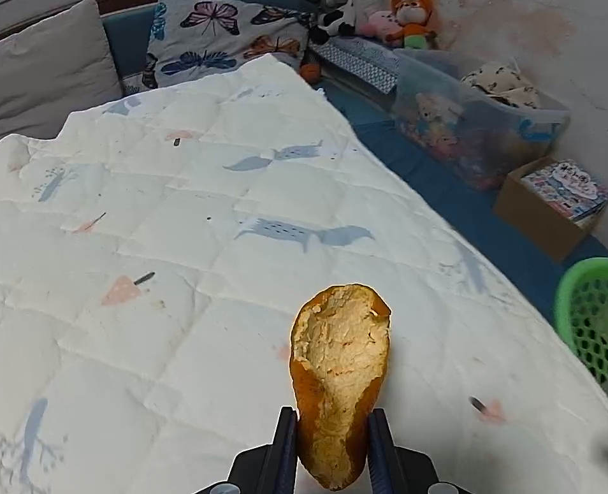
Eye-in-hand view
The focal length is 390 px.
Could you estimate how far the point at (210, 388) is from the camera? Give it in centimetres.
17.9 centimetres.
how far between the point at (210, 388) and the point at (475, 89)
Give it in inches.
33.3 inches.
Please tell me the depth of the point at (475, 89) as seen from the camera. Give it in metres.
0.773 metres.
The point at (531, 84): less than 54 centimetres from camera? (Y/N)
N.
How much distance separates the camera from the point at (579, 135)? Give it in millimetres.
821 millimetres.
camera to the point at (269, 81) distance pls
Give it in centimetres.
45.8 centimetres.
